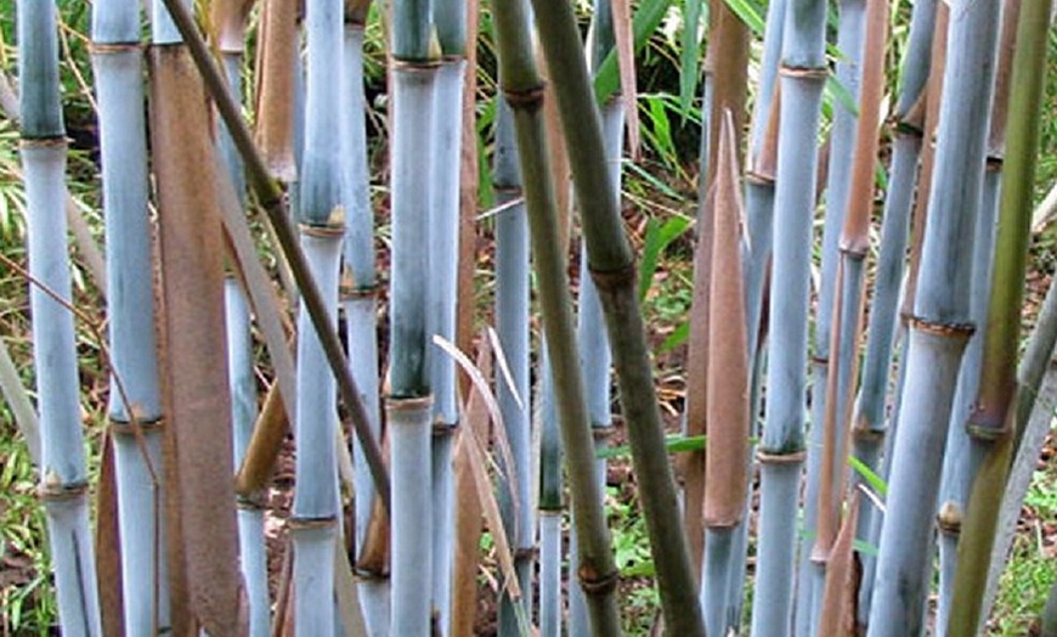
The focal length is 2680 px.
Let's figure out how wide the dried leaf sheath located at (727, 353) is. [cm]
2.3 cm

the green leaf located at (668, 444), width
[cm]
1.0 cm

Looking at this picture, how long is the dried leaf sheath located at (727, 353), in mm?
253 mm

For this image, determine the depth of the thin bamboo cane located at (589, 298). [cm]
193.6 cm

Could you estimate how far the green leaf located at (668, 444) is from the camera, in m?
1.792 m

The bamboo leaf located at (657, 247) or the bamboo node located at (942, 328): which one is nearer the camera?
the bamboo node

